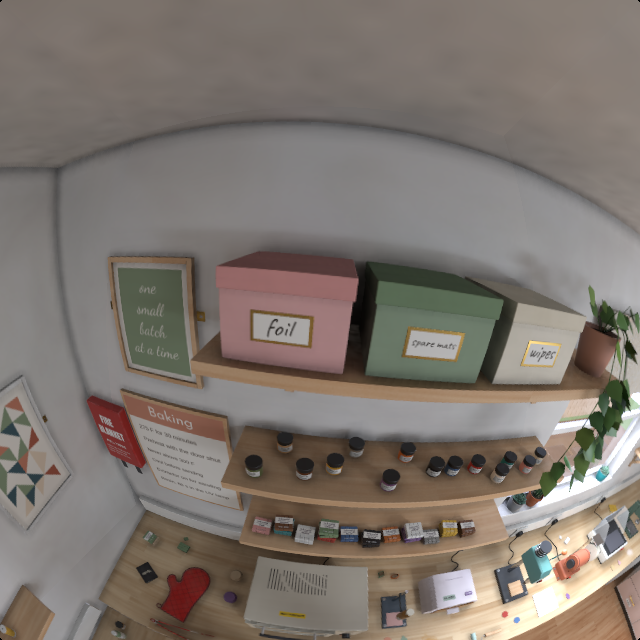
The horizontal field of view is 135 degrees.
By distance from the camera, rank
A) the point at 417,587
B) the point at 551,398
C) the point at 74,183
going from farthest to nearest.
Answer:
the point at 417,587, the point at 74,183, the point at 551,398

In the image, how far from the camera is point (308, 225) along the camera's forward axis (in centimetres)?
49.5

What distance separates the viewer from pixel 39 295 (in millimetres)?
497

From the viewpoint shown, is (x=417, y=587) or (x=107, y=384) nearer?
(x=107, y=384)

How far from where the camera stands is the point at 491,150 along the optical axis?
382mm

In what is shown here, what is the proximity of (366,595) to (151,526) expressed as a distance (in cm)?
107.3

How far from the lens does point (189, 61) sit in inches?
7.43

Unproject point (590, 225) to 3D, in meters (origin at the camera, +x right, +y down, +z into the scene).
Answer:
(0.692, -0.242, 0.417)

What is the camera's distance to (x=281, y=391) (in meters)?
0.627

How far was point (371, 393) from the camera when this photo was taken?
13.97 inches

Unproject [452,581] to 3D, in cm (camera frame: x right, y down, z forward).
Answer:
(58.2, 114.8, 69.2)

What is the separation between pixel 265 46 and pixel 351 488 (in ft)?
2.459

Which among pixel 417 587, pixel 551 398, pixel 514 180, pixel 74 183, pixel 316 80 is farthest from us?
pixel 417 587

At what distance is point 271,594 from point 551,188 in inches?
57.06

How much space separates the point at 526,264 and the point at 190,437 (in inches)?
39.41

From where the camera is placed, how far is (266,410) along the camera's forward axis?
0.652 metres

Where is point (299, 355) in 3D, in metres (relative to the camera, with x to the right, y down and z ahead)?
(-0.028, 0.048, 0.364)

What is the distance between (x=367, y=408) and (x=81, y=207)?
3.084ft

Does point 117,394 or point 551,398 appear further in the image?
point 117,394

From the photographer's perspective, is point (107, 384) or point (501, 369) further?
point (107, 384)

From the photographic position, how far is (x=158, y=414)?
26.92 inches

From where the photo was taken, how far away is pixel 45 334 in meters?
0.531

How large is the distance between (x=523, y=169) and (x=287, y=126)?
0.504m
